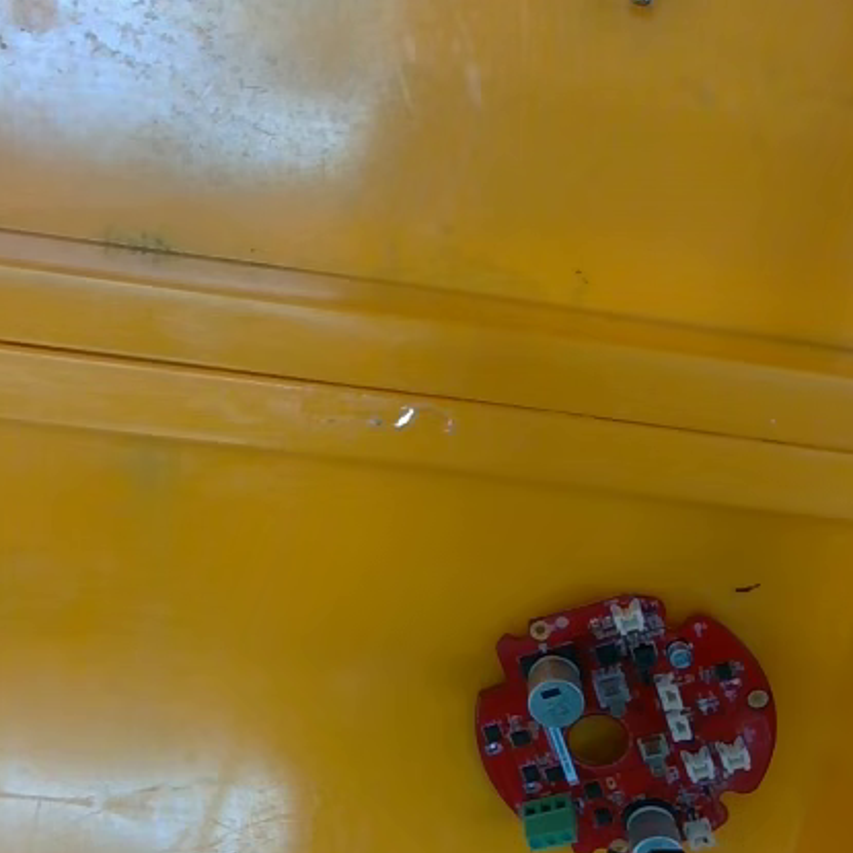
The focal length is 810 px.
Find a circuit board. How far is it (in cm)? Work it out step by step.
Position in the image: (689, 716)
Edge pixels: (477, 731), (774, 715)
Apparent span = sqrt((774 - 477)^2 + (731 - 715)^2) = 297 px
Physical span ≈ 9.1 cm
Depth = focal length * physical span / apparent span = 810 * 9.1 / 297 = 24.8 cm
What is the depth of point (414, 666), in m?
0.253
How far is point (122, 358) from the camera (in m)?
0.159
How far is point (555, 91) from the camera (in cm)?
20.9
